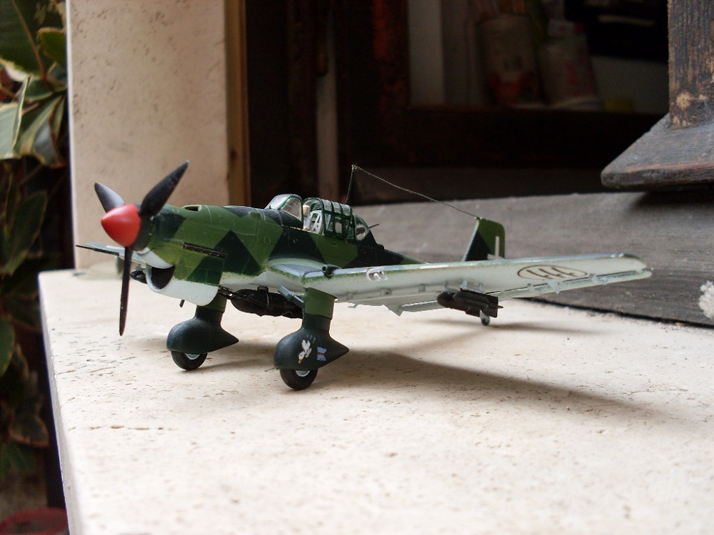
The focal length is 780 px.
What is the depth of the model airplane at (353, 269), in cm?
21.8
